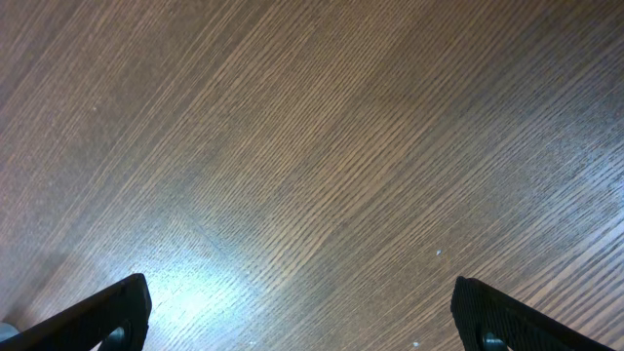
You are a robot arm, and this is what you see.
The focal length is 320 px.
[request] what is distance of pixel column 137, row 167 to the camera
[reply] Around 25.3cm
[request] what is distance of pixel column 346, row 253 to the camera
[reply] Around 22.7cm
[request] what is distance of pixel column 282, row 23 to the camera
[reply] Around 22.5cm
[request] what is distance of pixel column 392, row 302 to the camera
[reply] Around 22.4cm
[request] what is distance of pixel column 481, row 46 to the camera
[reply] Around 20.4cm
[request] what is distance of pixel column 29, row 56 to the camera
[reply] Around 26.4cm
